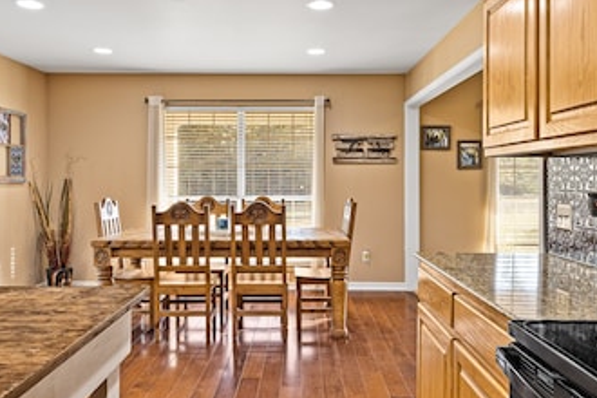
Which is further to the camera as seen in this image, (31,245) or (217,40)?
(31,245)

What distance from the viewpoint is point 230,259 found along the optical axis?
4.43m

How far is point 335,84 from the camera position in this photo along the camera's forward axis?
20.5ft

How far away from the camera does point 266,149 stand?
6.30m

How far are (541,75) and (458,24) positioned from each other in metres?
2.46

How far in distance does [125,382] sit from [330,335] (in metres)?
1.64

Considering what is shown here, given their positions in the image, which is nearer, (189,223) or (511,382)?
(511,382)

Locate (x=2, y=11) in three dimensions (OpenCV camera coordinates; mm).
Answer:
(-2075, -1317, 3991)

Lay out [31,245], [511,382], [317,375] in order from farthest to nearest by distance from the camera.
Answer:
[31,245] → [317,375] → [511,382]

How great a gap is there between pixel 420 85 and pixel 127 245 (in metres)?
3.08

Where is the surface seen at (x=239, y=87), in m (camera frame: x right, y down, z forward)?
(-0.65, -1.23, 6.26)

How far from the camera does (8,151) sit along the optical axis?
5521mm

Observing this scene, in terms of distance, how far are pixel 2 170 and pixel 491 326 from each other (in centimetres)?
511

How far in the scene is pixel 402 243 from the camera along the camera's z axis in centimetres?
625

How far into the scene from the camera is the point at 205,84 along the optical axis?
6.26 m

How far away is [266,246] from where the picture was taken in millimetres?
4593

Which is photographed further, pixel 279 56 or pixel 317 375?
pixel 279 56

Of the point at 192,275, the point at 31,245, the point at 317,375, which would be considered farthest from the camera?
the point at 31,245

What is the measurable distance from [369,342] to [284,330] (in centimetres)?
65

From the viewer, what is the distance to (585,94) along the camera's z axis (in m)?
1.65

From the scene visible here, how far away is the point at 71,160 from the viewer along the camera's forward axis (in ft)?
20.8

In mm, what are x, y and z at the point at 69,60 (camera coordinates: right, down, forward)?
(-2262, -1372, 5636)

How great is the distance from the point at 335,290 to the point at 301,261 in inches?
68.1
